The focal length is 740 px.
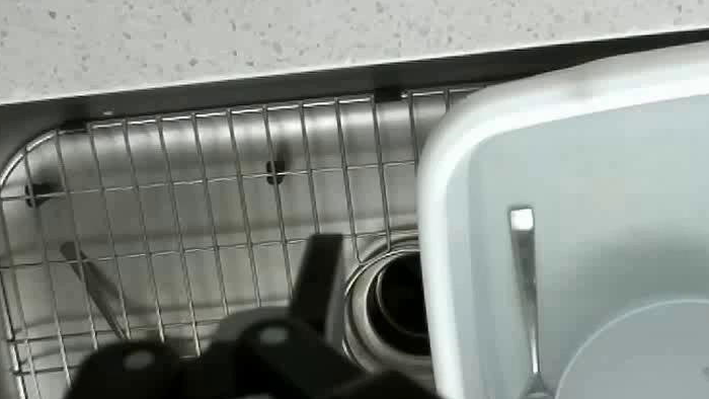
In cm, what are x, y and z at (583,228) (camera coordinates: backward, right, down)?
(-51.0, 16.0, 2.0)

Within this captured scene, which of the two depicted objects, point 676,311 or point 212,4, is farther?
point 676,311

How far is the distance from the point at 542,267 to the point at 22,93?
34.4 centimetres

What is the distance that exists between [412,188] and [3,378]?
0.37 m

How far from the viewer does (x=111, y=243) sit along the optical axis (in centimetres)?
61.2

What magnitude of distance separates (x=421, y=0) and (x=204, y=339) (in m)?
0.40

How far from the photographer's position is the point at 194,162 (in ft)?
1.93

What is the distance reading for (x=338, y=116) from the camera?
56.4 cm

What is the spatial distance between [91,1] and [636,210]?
0.37m

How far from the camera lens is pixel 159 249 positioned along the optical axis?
60.9 cm

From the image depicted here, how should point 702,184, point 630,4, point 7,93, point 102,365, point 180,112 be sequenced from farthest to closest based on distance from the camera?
point 180,112 > point 702,184 > point 7,93 > point 630,4 > point 102,365

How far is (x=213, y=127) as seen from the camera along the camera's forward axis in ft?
1.89

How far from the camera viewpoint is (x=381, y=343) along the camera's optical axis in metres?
0.61

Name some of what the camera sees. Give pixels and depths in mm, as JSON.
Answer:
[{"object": "dish", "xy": [651, 337], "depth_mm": 504}, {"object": "spoon", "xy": [526, 277], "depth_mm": 509}, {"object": "grid", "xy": [206, 182], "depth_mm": 588}]

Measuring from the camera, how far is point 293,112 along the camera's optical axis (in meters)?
0.57

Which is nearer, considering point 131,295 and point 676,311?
point 676,311

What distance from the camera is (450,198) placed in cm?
37.1

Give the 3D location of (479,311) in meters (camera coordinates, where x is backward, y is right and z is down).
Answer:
(-0.429, 0.073, 0.065)
